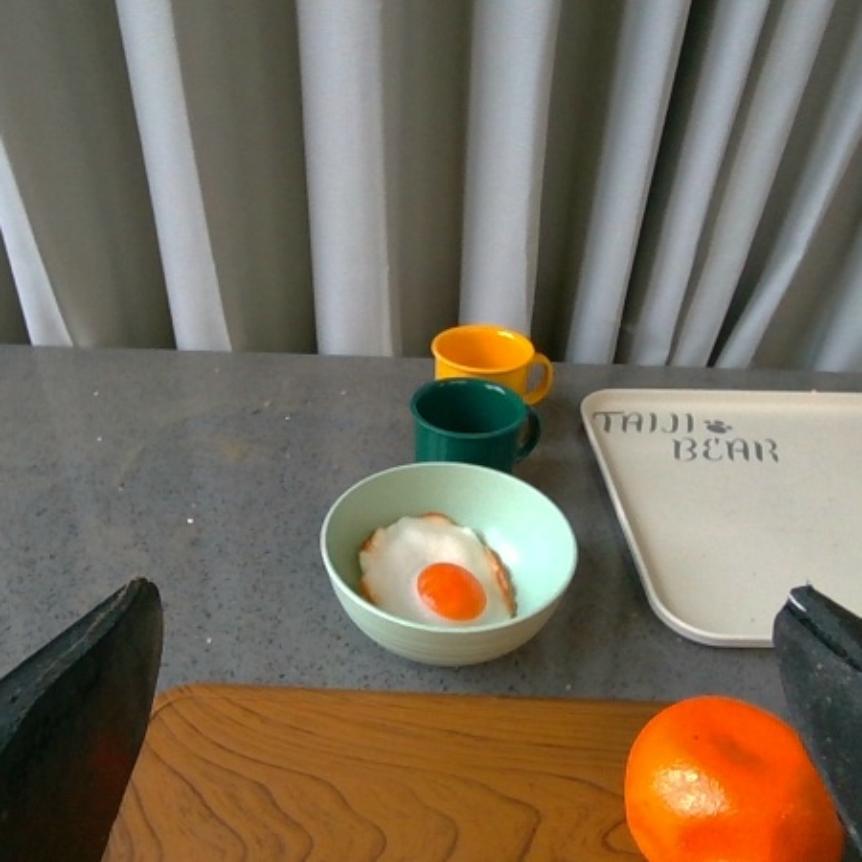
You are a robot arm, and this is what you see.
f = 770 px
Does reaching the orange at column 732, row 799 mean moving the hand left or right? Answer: Right.
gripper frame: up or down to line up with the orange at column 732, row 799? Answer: Down.
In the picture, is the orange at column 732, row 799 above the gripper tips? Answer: No.
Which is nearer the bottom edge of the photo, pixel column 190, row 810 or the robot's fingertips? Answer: Pixel column 190, row 810.
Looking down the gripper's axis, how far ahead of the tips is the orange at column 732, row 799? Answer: 86 mm.
